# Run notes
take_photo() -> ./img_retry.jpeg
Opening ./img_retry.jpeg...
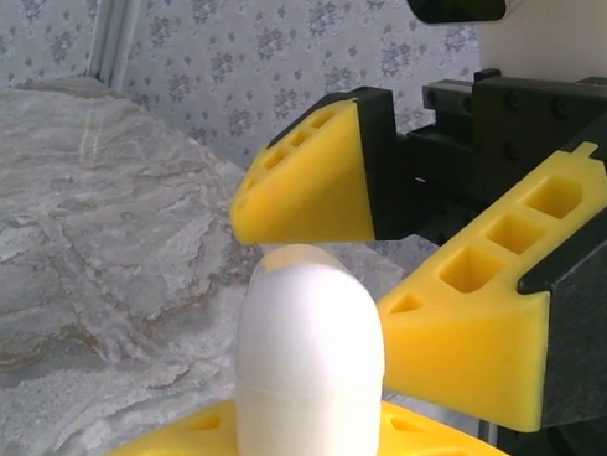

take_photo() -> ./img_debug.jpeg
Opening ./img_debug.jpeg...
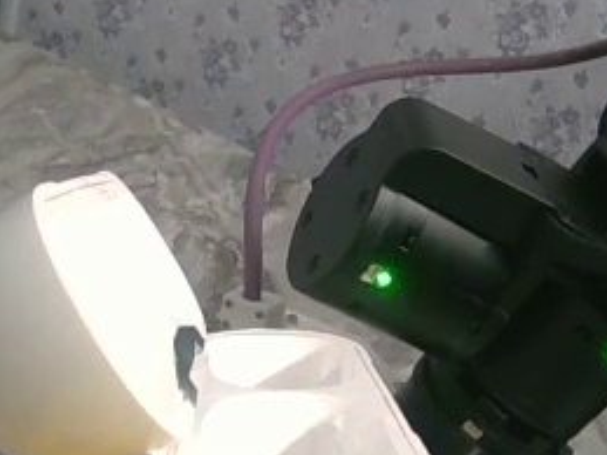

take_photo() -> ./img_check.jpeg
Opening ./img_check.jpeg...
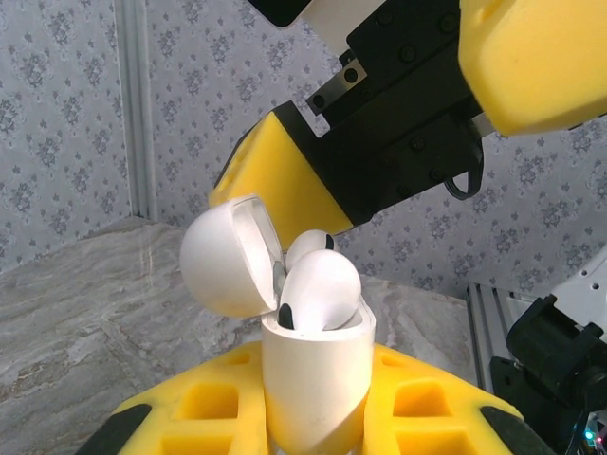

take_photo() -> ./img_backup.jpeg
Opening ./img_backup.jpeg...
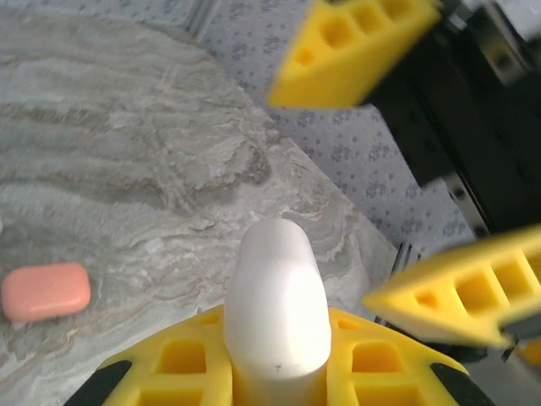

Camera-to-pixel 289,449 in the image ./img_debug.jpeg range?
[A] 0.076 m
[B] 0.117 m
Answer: A
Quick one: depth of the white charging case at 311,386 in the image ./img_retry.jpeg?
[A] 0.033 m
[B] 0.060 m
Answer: B
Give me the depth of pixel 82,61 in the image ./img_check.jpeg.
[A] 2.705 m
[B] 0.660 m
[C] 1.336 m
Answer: B
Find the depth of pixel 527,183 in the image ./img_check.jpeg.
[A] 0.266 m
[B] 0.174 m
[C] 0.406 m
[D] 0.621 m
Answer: D
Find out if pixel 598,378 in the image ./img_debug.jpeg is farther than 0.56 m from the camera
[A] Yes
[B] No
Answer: B
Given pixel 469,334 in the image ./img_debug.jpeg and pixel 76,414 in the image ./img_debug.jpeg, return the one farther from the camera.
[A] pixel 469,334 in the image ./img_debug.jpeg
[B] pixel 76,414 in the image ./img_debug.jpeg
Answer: A
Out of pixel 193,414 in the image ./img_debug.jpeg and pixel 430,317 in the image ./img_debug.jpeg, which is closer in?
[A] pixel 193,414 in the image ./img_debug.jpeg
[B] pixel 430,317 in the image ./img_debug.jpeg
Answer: A
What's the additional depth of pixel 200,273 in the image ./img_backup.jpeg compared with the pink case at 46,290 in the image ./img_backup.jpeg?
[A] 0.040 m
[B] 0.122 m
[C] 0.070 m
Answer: B
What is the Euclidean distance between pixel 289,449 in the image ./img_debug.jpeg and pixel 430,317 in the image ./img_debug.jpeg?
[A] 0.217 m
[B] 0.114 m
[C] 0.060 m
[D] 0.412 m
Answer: A
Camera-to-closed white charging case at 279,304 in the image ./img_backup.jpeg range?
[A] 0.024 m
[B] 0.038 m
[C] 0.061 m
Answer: C
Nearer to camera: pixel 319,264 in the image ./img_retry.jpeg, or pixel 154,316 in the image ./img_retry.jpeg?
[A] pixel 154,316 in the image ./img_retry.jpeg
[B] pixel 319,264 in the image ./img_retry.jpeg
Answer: B
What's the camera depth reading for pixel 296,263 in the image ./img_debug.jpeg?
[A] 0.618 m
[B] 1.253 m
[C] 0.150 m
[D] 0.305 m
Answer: D
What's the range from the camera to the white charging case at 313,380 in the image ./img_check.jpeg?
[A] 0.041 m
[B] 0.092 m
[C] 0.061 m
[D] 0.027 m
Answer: C
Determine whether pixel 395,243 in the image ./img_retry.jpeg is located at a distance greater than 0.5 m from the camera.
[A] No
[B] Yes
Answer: B
